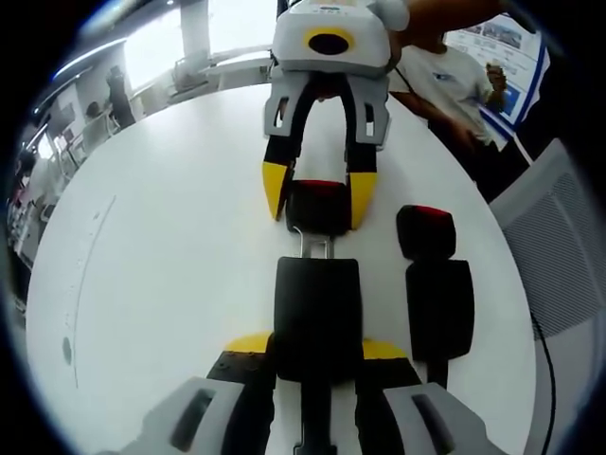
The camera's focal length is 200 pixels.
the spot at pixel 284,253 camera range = 15.6 centimetres
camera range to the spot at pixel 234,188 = 19.3 centimetres
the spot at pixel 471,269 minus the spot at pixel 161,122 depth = -18.2 centimetres
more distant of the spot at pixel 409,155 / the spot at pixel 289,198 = the spot at pixel 409,155
